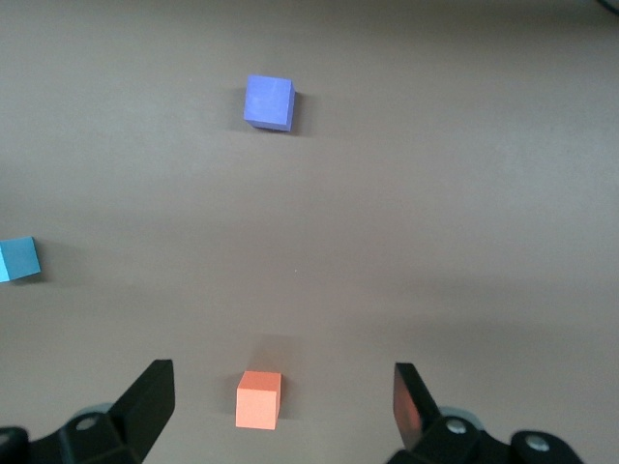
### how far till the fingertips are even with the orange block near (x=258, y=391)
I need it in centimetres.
About 37.5 cm.

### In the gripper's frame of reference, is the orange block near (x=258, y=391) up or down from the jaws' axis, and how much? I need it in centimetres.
Go 22.2 cm down.

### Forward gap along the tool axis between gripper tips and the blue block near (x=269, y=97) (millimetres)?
361 mm or so.

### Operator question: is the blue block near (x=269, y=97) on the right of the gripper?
No.

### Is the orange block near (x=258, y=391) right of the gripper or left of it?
Pretty sure it's left.

